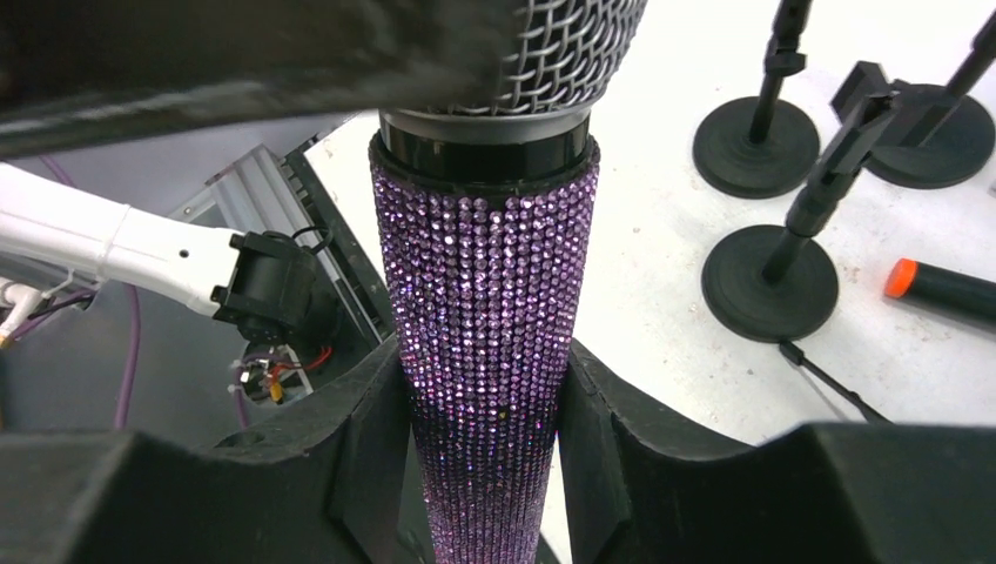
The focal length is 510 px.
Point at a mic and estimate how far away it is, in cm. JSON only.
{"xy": [482, 167], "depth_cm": 7.6}
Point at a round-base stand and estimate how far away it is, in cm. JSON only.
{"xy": [769, 311], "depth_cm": 43.4}
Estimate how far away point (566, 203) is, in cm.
8.2
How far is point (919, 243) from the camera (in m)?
0.44
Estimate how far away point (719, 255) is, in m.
0.47
